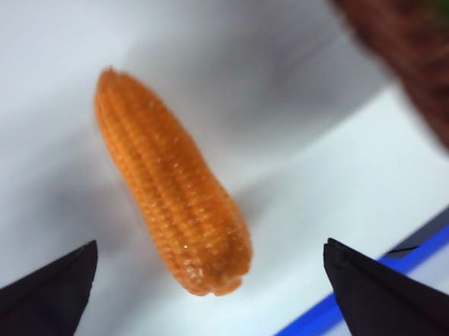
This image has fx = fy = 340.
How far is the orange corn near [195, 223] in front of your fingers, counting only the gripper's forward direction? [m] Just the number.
0.023
